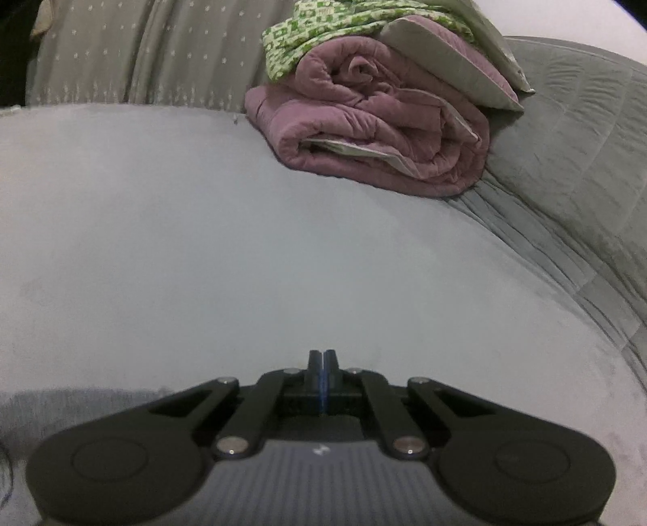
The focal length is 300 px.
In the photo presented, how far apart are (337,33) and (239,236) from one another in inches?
19.14

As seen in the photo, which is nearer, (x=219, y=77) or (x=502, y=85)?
(x=502, y=85)

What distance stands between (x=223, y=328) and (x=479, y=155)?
2.323 feet

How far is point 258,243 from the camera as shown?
256 mm

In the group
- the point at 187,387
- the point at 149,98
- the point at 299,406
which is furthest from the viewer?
the point at 149,98

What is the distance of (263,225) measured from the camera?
287mm

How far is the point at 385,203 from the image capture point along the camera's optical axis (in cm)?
48.3

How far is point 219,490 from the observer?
45mm

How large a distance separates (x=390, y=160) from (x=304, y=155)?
17.3 centimetres

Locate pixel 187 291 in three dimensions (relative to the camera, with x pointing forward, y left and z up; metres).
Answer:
(0.183, 0.087, -0.004)

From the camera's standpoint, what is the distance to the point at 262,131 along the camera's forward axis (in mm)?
656

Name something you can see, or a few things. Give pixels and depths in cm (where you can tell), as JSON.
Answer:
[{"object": "grey quilted cover", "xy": [573, 162]}, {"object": "rolled mauve quilted blanket", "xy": [376, 125], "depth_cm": 50.4}, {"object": "green-and-white patterned cloth", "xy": [307, 36], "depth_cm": 46.4}]

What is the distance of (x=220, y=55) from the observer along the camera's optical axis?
139.3 cm

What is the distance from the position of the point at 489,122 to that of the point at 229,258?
739mm

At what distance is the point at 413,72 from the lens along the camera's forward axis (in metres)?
0.482

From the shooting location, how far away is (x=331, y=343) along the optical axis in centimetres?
18.7

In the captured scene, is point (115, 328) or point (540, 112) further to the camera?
point (540, 112)

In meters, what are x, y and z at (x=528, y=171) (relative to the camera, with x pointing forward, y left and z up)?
(0.522, -0.460, 0.254)
